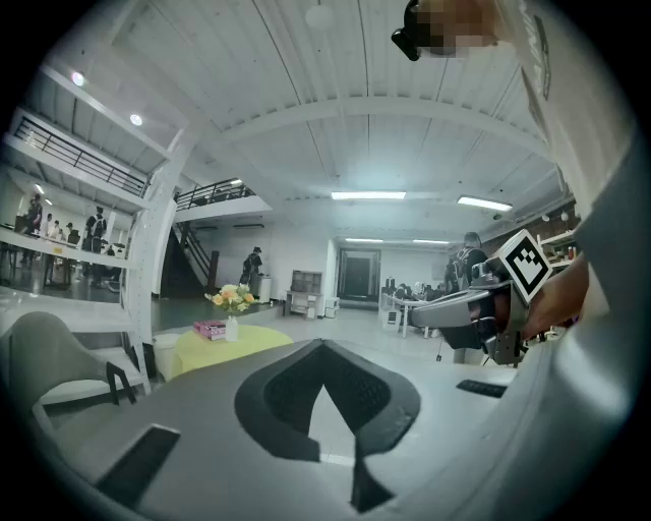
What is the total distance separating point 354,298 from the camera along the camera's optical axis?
663.0cm

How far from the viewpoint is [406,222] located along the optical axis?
405.3cm

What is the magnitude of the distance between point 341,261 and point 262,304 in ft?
13.355

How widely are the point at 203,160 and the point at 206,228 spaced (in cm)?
379.9

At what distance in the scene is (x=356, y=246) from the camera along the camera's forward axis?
677.7cm

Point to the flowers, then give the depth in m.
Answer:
[232,296], 0.617 m

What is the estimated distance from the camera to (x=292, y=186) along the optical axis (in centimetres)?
296.3

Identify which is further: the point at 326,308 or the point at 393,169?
the point at 326,308

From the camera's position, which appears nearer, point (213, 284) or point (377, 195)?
point (377, 195)

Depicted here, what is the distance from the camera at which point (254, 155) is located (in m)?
2.048

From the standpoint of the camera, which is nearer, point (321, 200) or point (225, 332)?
point (225, 332)

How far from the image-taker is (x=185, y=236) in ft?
14.092

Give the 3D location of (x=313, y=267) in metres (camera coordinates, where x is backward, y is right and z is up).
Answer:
(-4.425, -0.359, -0.220)

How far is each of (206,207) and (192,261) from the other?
6.130 ft

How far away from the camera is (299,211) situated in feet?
12.984

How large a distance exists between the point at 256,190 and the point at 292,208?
118.6 centimetres

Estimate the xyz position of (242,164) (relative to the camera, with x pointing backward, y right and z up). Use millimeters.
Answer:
(-2112, -1379, 1576)

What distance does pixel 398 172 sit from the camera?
2217 mm
